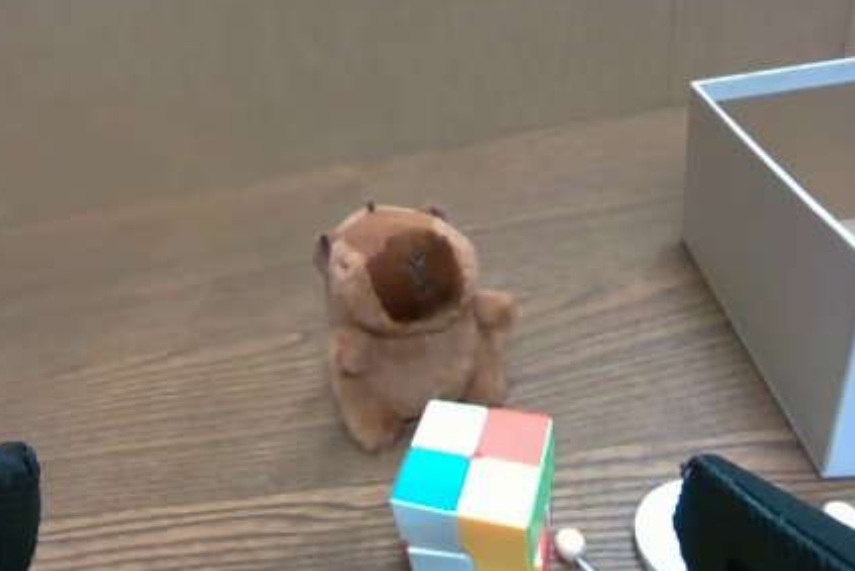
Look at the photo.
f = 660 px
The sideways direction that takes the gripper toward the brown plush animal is right.
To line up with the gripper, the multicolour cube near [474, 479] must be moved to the left in this image.
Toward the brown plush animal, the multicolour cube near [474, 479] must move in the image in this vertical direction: up.
